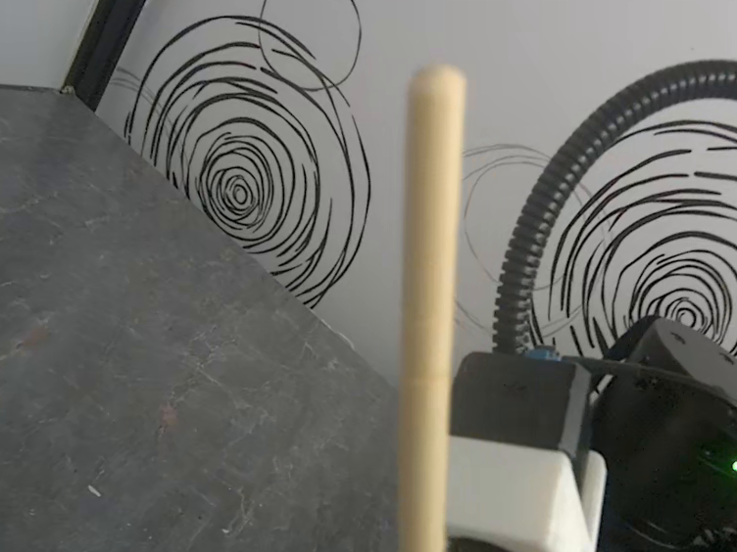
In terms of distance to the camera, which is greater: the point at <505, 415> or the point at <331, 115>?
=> The point at <331, 115>.
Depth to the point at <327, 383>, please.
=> 0.621 m.
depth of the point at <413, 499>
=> 0.072 m.
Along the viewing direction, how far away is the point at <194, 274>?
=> 0.633 m.
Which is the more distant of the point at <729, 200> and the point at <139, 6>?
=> The point at <139, 6>.
